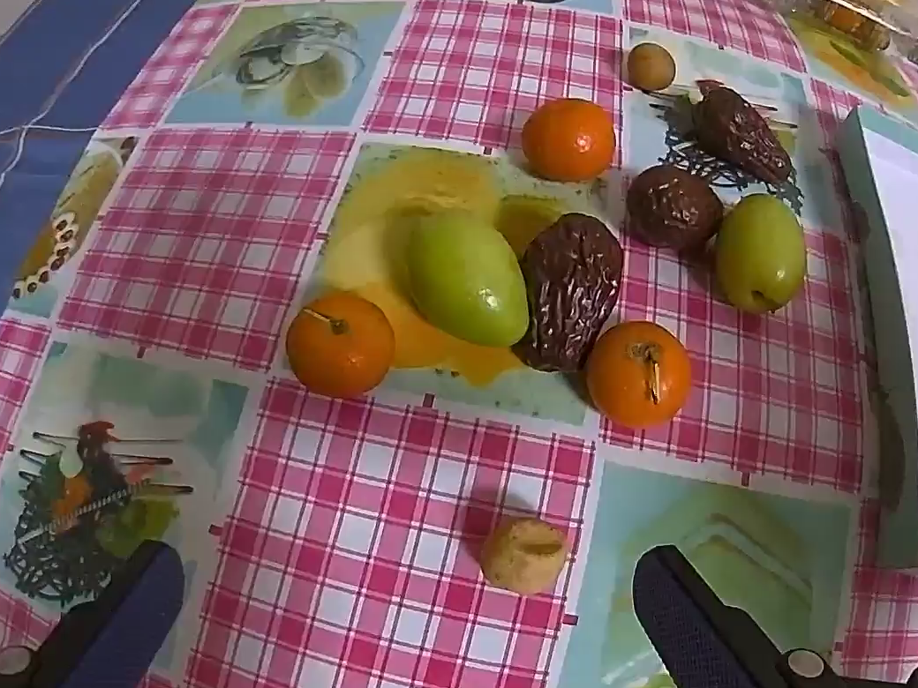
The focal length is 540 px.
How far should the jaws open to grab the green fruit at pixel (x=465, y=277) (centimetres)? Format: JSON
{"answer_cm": 3.8}

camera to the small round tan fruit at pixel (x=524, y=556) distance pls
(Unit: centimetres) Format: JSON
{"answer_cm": 14.9}

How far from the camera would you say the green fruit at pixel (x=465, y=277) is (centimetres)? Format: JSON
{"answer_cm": 16.9}

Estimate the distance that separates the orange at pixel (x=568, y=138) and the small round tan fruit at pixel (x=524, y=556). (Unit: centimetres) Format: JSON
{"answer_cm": 15.4}

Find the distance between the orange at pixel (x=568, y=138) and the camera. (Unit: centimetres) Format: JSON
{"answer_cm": 18.9}

